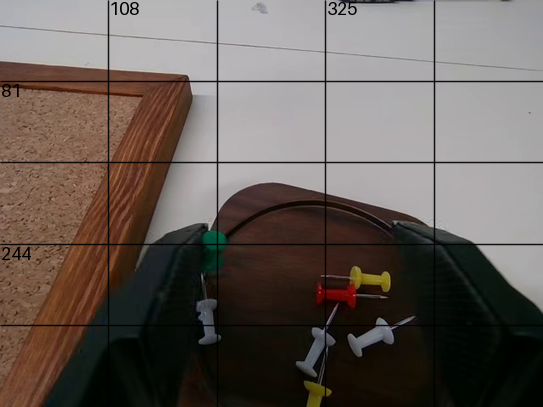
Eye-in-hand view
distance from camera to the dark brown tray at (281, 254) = 12.3 cm
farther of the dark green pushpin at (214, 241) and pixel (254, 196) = Pixel (254, 196)
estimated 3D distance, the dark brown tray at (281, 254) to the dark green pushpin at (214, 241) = 3.2 cm
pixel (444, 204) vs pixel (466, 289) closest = Pixel (466, 289)
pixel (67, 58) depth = 20.7 cm
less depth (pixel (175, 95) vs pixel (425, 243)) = Pixel (425, 243)
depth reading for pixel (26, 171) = 14.0 cm
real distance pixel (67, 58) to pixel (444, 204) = 23.2 cm
